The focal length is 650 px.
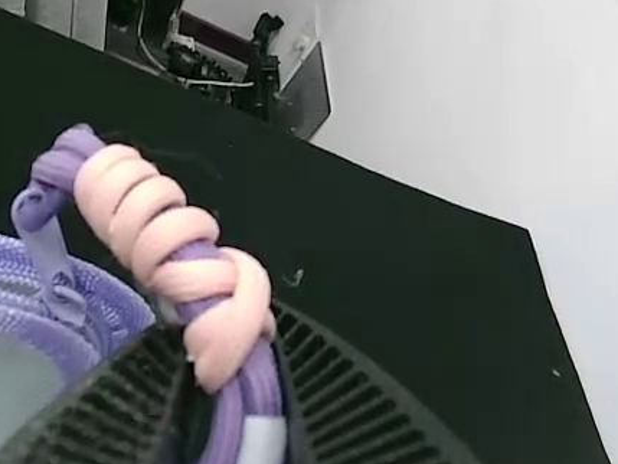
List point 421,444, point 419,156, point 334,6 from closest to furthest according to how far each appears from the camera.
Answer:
1. point 421,444
2. point 419,156
3. point 334,6

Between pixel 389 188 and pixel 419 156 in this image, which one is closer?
pixel 389 188

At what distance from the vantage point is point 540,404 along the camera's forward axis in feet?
1.920

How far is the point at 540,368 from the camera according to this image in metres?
0.617

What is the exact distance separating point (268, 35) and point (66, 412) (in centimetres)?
189.2

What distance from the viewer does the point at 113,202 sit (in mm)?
116

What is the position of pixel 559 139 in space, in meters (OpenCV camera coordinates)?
(0.315, -0.117, 0.832)

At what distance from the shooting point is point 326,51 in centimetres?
155.2

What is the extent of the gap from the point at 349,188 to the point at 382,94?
696 millimetres

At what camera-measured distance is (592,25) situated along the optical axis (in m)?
0.829

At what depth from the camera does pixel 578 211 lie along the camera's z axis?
779 mm

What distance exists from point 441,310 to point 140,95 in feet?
1.044

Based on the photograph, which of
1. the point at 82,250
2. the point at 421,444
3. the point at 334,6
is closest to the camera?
the point at 421,444

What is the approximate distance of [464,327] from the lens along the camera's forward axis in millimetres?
589

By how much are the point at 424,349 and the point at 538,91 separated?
0.495 m

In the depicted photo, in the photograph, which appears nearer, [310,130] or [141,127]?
[141,127]

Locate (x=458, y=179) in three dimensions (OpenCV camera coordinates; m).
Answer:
(0.225, -0.079, 0.987)

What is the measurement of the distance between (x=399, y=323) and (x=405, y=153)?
63.3 cm

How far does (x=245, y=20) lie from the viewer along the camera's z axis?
6.242 ft

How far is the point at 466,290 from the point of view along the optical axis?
62.3 cm

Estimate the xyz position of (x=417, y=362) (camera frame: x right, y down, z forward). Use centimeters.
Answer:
(8.6, 10.3, 53.0)

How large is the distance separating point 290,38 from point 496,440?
57.66 inches

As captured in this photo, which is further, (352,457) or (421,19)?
(421,19)
